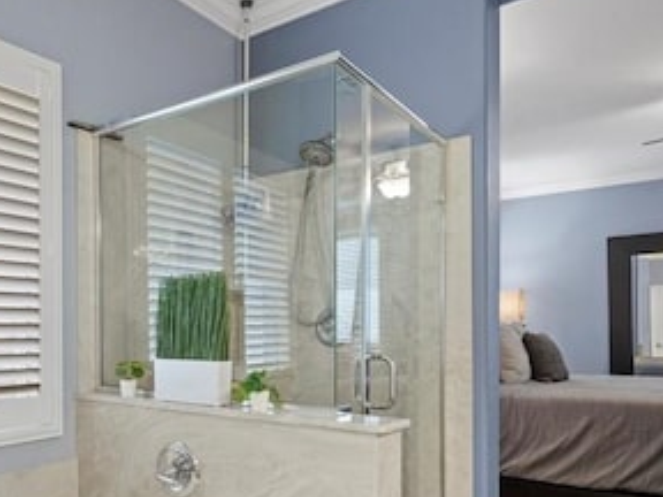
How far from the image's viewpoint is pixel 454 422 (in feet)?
7.85

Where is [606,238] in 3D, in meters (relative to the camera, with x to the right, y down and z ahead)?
(2.70, -0.05, 6.76)

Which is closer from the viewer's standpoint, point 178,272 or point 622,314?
point 178,272

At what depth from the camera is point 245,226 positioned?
210cm

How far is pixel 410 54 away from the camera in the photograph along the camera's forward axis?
2684mm

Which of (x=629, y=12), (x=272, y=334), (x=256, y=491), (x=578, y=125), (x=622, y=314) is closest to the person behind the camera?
(x=256, y=491)

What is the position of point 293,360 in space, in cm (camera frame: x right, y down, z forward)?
(-13, 36, 186)

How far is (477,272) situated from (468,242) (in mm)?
121

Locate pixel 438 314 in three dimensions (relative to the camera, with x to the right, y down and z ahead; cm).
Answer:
(40, 27, 246)

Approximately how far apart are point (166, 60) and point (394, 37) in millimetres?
964

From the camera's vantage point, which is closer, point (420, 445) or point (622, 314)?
point (420, 445)

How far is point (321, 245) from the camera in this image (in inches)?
77.4

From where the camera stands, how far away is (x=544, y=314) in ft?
22.9

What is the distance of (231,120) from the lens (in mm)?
2152

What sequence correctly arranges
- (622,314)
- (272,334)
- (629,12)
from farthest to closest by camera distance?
(622,314), (629,12), (272,334)

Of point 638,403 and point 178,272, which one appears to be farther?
point 638,403

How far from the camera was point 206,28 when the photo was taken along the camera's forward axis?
112 inches

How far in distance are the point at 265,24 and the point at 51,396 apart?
6.71 ft

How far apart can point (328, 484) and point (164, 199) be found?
1.21 metres

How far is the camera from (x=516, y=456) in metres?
3.61

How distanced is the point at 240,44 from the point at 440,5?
97 centimetres

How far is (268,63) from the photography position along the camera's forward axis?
3.05 m

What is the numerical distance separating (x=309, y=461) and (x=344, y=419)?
14cm
